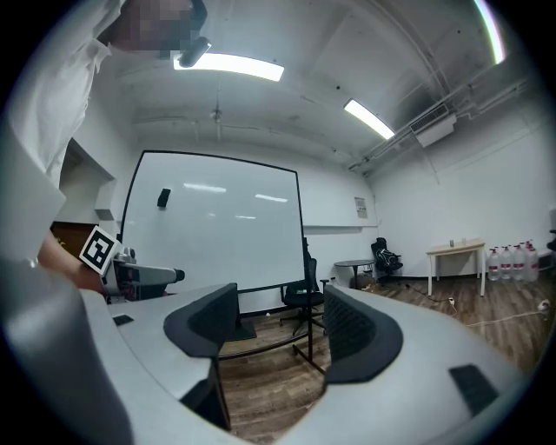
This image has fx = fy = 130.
1. Give the depth of the spot at pixel (369, 169) relative to the camera. No need to be exact.
3.5m
2. Which is further into the scene, the spot at pixel (372, 192) or the whiteboard @ (214, 227)?
the spot at pixel (372, 192)
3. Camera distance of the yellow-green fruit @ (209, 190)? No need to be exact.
This photo doesn't show any yellow-green fruit.
